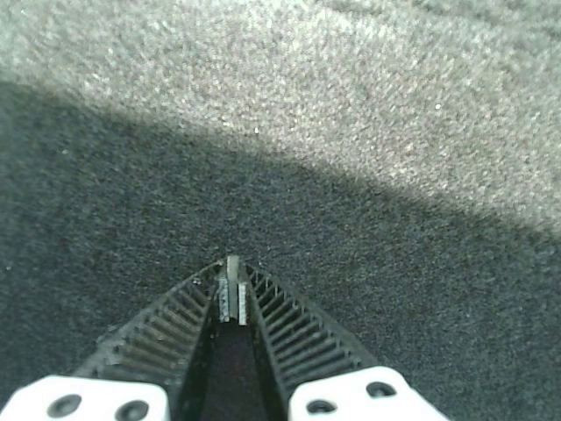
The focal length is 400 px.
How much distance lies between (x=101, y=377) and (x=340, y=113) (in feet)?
0.354

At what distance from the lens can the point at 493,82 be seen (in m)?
0.145

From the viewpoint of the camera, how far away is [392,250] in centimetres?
14.5

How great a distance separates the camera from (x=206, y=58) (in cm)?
13.6

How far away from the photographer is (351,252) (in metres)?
0.144

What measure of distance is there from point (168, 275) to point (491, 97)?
13.1cm

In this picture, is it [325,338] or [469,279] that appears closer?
[325,338]

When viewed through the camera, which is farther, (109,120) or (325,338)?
(109,120)

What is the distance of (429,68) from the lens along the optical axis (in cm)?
14.3

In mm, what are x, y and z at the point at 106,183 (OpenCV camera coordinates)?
(-56, -7, 137)

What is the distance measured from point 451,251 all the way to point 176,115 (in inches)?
4.32

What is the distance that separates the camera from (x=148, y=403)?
69 millimetres

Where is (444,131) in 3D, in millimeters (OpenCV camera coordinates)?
(63, -27, 144)

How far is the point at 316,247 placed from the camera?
14.3 cm

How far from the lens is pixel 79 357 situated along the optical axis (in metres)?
0.136

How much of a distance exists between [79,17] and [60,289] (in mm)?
92

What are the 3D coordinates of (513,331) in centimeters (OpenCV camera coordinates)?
(8.9, 4.7, 14.7)

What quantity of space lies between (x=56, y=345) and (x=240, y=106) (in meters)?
0.104

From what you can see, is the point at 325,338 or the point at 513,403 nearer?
the point at 325,338

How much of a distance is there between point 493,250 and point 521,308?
0.081 feet

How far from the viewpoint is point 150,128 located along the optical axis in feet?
0.446
